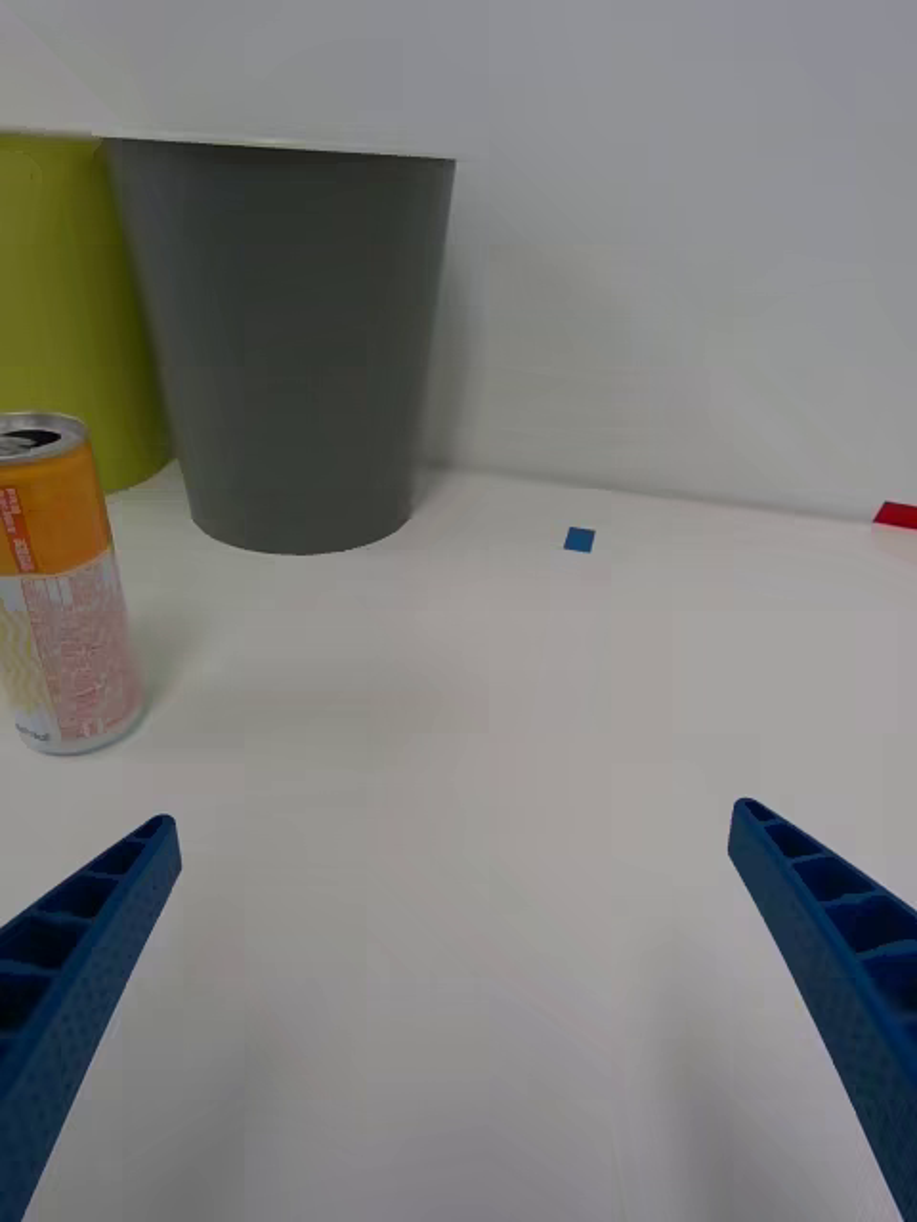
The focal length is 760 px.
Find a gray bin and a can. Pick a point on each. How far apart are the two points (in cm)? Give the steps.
Gray bin: pixel (291, 333), depth ≈ 40.2 cm
Can: pixel (67, 663), depth ≈ 29.0 cm
Difference across the image ≈ 18.2 cm
Depth difference = 40.2 - 29.0 = 11.2 cm
Straight-line distance = √(difference across the image² + depth difference²) = √(18.2² + 11.2²) = 21.4 cm
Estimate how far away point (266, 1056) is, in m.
0.213
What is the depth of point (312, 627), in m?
0.409
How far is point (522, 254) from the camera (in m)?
0.525
